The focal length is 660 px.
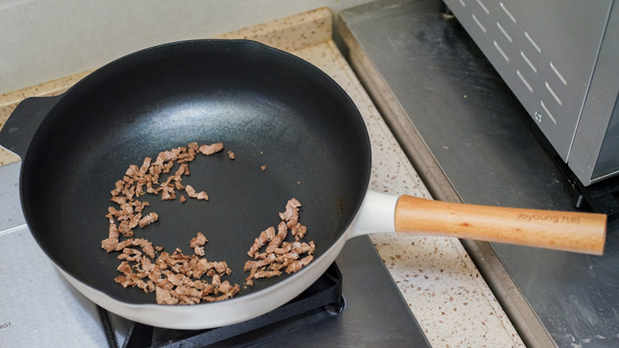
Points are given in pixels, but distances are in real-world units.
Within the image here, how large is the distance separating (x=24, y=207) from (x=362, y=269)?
1.17 feet

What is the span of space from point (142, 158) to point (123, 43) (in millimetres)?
210

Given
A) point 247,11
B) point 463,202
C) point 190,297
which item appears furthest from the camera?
point 247,11

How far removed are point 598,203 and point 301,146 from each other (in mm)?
342

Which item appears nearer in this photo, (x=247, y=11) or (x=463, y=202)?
(x=463, y=202)

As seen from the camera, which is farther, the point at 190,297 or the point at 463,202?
the point at 463,202

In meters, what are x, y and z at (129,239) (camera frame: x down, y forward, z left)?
(0.07, 0.73, 0.20)

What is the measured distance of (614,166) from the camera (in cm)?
67

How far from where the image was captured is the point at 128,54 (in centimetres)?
88

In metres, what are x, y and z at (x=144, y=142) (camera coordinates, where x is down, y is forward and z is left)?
(-0.04, 0.83, 0.21)

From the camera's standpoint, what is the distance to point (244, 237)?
74 centimetres

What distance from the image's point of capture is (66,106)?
2.54 feet

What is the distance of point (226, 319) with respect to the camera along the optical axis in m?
0.58

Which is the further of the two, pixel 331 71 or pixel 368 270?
pixel 331 71

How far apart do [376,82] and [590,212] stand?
1.10ft

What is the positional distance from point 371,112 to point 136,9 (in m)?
0.35

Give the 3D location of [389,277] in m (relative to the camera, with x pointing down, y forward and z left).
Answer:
(0.11, 0.73, -0.09)

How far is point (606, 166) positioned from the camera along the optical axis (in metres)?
0.66

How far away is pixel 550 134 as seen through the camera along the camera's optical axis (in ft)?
2.34

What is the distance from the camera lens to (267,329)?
69cm

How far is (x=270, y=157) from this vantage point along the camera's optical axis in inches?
32.0

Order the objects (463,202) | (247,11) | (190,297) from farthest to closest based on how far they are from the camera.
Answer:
(247,11), (463,202), (190,297)

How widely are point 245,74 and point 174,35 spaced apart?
7.1 inches
